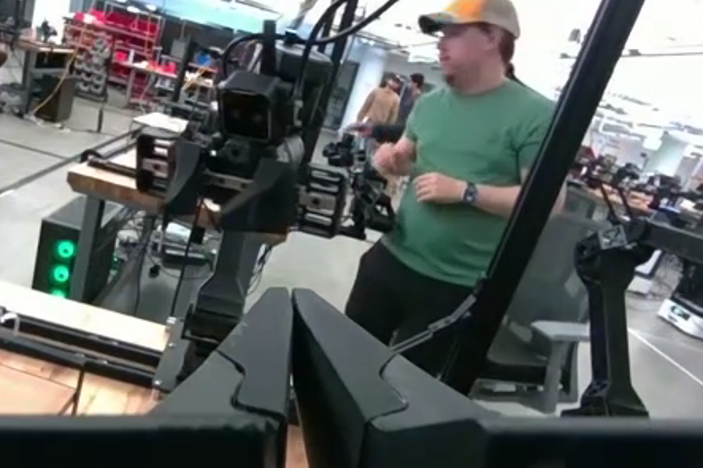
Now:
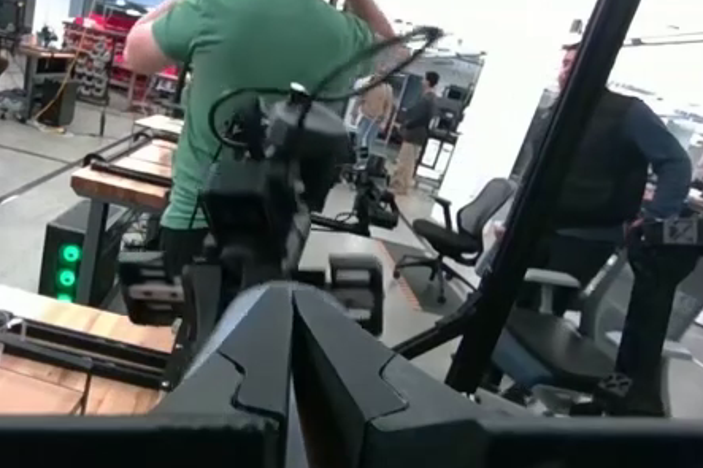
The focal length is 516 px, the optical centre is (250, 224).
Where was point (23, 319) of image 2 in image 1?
[16, 314]
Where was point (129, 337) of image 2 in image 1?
[122, 334]
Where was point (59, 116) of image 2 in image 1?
[57, 111]
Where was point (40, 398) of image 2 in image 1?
[32, 394]
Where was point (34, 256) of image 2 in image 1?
[28, 251]
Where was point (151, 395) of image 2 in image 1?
[143, 393]
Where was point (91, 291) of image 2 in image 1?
[85, 287]
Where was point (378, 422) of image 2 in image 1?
on the gripper
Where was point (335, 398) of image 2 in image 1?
on the gripper
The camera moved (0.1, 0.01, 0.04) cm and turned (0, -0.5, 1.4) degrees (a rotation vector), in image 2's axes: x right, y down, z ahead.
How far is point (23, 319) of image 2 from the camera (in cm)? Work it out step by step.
Same point in image 1: (16, 314)
Lens distortion: small
With the camera's turn undone = (16, 314) rotated by (0, 0.5, -1.4) degrees = (24, 319)
Parallax in x = 24 - 23 = 1 px, too small to triangulate
Depth by eye ≈ 81.2 cm
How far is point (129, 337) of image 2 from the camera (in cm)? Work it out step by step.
Same point in image 1: (122, 334)
Lens distortion: small
With the camera's turn undone = (122, 334) rotated by (0, 0.5, -1.4) degrees = (129, 337)
Parallax in x = 129 - 129 = 0 px, too small to triangulate
Depth by eye ≈ 85.3 cm
